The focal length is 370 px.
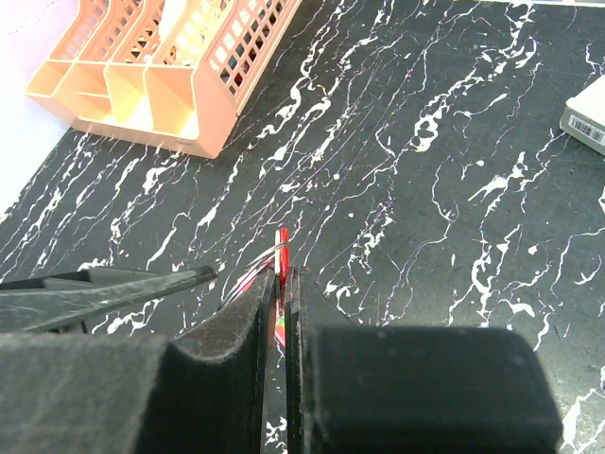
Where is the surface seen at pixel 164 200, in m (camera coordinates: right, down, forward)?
(-0.174, -0.038, 0.468)

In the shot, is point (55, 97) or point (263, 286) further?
point (55, 97)

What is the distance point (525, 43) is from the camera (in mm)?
367

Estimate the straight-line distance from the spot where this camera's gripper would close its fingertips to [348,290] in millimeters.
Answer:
194

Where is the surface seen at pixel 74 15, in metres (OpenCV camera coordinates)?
(-0.371, -0.348, 0.595)

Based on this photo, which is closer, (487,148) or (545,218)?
(545,218)

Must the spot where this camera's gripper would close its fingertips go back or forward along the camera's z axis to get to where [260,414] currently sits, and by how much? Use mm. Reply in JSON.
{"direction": "back", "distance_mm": 61}

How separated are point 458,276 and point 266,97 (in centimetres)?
32.0

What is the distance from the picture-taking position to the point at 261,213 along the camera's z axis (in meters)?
0.40

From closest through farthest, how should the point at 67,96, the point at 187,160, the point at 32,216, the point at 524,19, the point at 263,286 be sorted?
the point at 263,286
the point at 524,19
the point at 187,160
the point at 67,96
the point at 32,216

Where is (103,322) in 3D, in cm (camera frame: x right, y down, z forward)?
(-23.1, 10.6, 42.7)

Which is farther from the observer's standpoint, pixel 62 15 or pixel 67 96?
pixel 62 15

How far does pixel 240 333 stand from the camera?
0.257 ft

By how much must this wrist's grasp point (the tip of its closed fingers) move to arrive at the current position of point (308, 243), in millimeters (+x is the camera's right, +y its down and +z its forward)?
(13, -4, 219)

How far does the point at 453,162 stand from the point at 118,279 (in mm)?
297

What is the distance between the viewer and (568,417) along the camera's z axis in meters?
0.03

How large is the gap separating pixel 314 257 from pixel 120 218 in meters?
0.28

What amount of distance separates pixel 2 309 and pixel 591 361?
1.083 ft

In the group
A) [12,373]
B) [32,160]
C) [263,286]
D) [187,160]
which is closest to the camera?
[12,373]

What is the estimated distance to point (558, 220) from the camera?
0.29 m

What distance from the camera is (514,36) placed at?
37.5 centimetres

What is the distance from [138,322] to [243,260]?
0.457 feet

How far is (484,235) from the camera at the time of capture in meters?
0.31

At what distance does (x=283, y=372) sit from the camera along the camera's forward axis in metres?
0.32

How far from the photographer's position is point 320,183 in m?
0.39

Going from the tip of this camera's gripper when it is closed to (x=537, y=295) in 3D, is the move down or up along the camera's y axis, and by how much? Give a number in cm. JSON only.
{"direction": "down", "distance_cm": 3.2}

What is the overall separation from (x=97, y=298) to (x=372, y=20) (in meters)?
0.46
